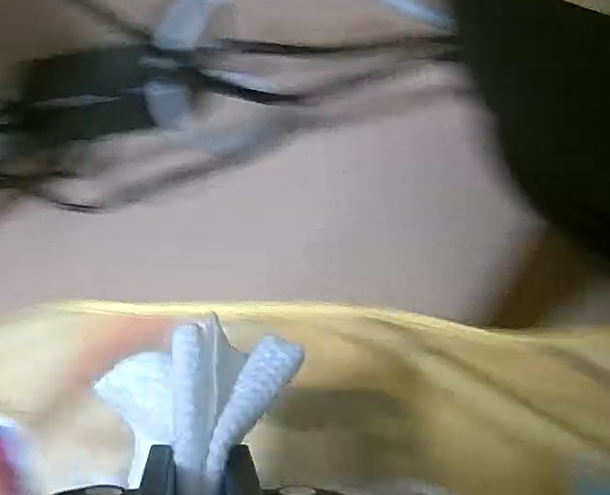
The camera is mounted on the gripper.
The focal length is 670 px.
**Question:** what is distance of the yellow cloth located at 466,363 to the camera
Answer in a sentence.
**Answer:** The yellow cloth located at 466,363 sits 23.8 centimetres from the camera.

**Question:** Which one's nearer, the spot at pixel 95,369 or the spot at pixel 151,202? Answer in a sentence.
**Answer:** Comparing how far the spot at pixel 95,369 and the spot at pixel 151,202 are from the camera, the nearer is the spot at pixel 95,369.

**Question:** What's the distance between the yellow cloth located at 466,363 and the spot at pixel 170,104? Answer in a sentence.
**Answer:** In the real scene, the yellow cloth located at 466,363 and the spot at pixel 170,104 are separated by 18.7 centimetres, point to point.

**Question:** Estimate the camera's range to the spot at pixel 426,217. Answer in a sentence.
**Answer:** From where the picture was taken, the spot at pixel 426,217 is about 30.7 centimetres away.

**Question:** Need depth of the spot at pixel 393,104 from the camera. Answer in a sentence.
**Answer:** The spot at pixel 393,104 has a depth from the camera of 37.1 centimetres.

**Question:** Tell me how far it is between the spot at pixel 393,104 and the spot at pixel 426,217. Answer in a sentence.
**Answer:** The real-world distance between the spot at pixel 393,104 and the spot at pixel 426,217 is approximately 9.2 centimetres.

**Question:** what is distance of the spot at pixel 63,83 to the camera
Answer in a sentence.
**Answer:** Relative to the camera, the spot at pixel 63,83 sits at a depth of 39.5 centimetres.

